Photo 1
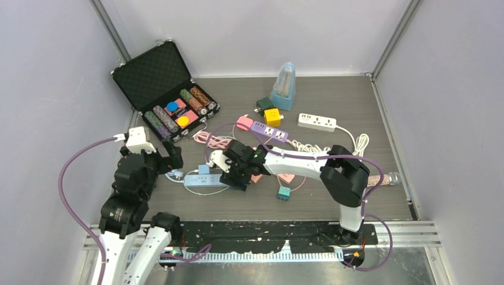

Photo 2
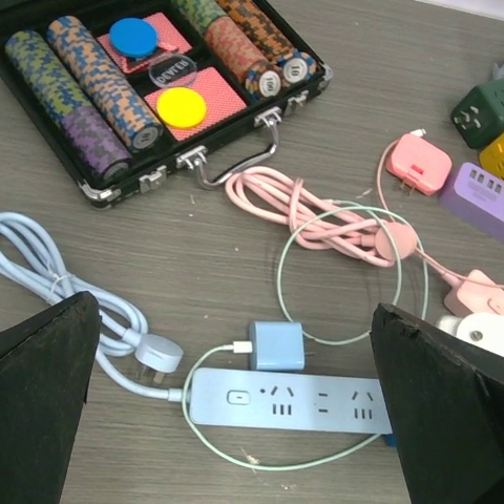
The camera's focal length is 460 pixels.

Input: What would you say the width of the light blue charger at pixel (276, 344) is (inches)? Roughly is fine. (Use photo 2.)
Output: 2 inches
